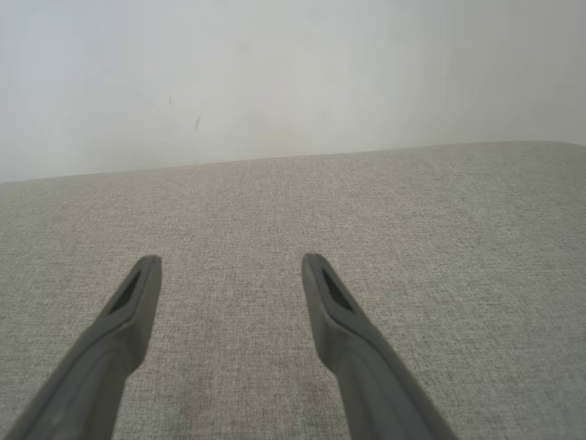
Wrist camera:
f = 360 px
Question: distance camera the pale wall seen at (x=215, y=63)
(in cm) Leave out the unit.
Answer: 44.6

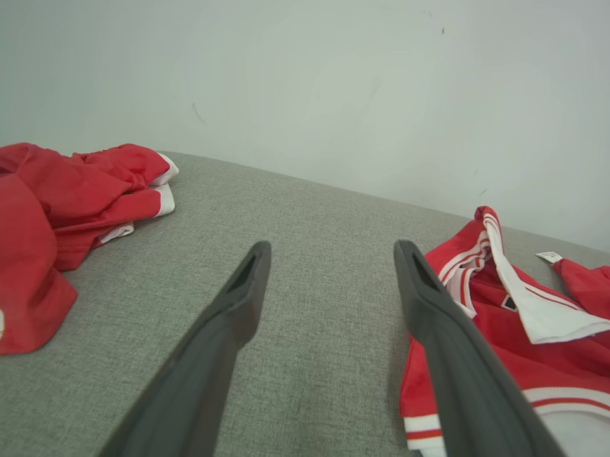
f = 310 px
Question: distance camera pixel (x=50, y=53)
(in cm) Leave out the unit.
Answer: 54.6

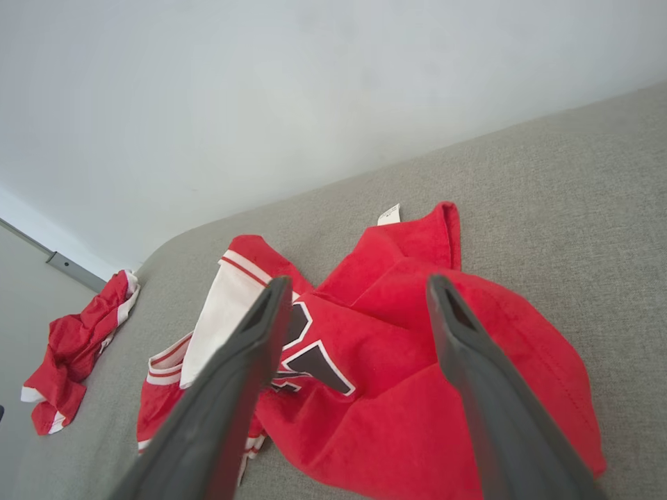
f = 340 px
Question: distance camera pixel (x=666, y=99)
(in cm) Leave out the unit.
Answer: 26.1

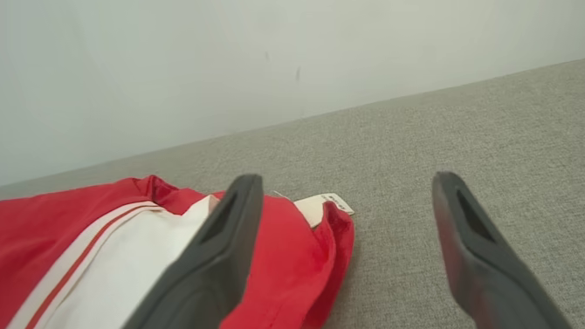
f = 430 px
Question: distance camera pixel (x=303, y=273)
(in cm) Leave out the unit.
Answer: 20.1

